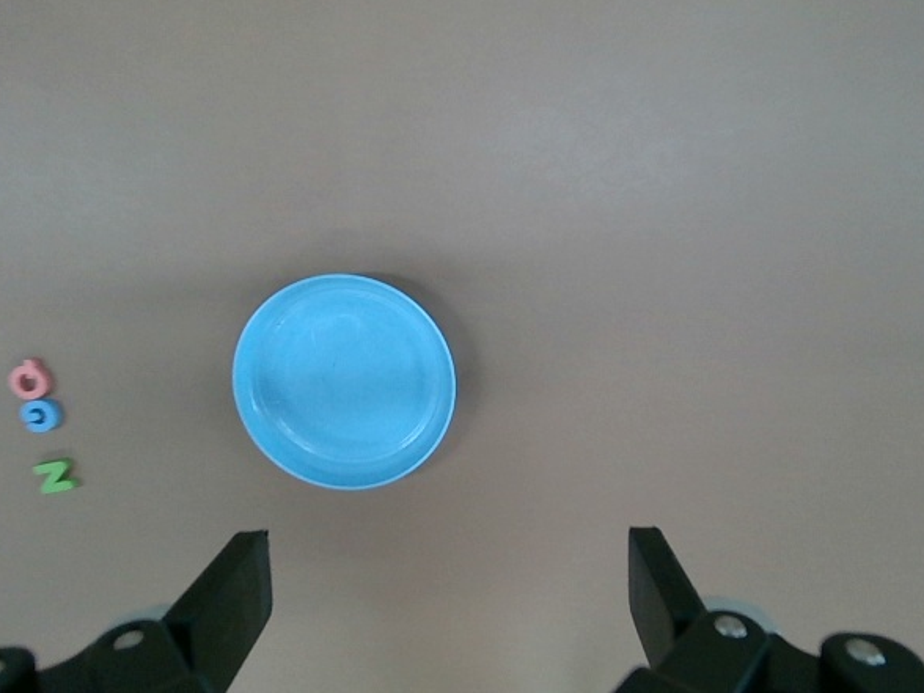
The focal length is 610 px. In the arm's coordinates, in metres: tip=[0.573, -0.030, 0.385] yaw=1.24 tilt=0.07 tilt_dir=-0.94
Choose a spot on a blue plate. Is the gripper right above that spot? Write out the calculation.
Blue plate: at (344, 366)
Spot straight below the gripper: (490, 309)
Gap right in the picture: about -0.133 m
Gap up in the picture: about -0.051 m
Picture right, in the arm's axes = (cos(yaw), sin(yaw)) = (cos(1.24), sin(1.24)) = (0.325, 0.946)
Picture up, in the arm's axes = (-sin(yaw), cos(yaw)) = (-0.946, 0.325)
Move = gap right * picture right + gap up * picture up = -0.133 * (0.325, 0.946) + (-0.051) * (-0.946, 0.325) = (0.005, -0.142) m
Target = tip + move = (0.573, -0.030) + (0.005, -0.142) = (0.578, -0.172) m
Distance to move = sqrt(0.005^2 + (-0.142)^2) = 0.142 m
Lined up (within 0.02 m)? 0.142 >= 0.02, so no
